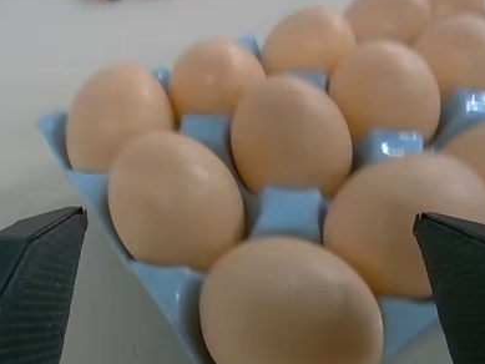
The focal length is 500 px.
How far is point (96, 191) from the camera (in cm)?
16.0
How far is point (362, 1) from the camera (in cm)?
21.5
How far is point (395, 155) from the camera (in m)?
0.159
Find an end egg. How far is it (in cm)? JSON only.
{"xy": [292, 319], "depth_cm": 10.8}
